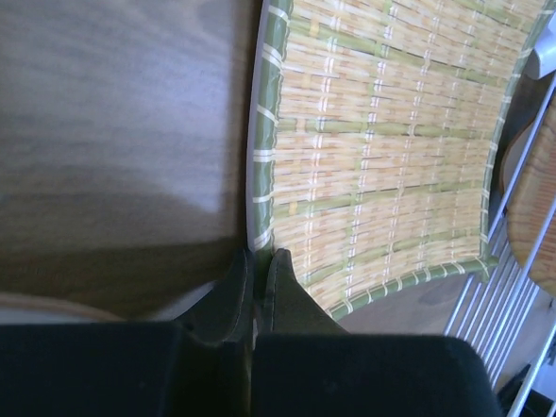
Input: Could you estimate how far the spot at pixel (296, 354) is from the camera? I need it in mm. No need to be exact. Don't use digits.
Output: thirty-two millimetres
Input: How far does the spot at pixel (438, 257) lie from the point of view of this shot? I need it in mm. No need to be exact. Don't use digits.
Output: two hundred thirty-eight millimetres
Input: Quick one: the spot at pixel (212, 248) or the spot at pixel (463, 236), which is farther out from the camera?
Output: the spot at pixel (463, 236)
Input: how much further is the spot at pixel (424, 322) than the spot at pixel (150, 274) from the cam
I need it in mm. No need to be exact. Don't use digits.
Output: one hundred seventy-one millimetres
